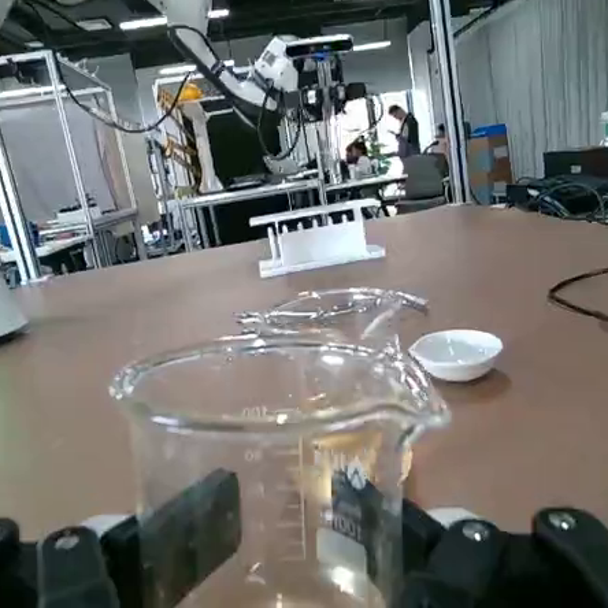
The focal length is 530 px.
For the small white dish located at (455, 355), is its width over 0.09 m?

nope

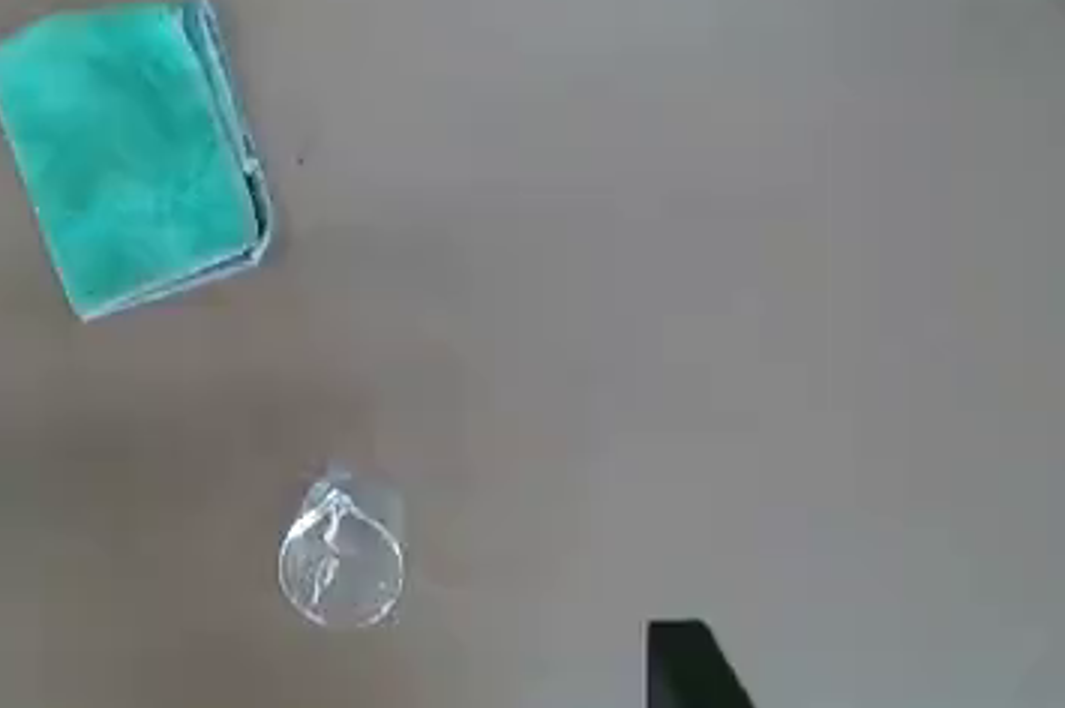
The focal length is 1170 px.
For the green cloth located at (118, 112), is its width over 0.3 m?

nope

